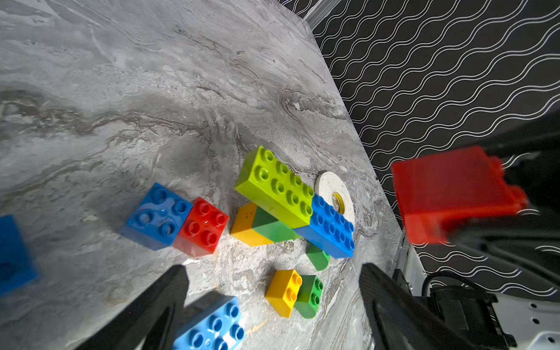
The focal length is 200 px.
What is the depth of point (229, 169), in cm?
23.9
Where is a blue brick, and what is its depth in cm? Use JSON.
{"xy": [152, 226], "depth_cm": 13.3}
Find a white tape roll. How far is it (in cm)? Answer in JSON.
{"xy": [331, 188], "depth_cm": 37.6}
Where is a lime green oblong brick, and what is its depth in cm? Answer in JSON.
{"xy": [267, 183], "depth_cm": 13.9}
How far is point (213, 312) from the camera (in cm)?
15.8
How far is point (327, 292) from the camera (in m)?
0.286
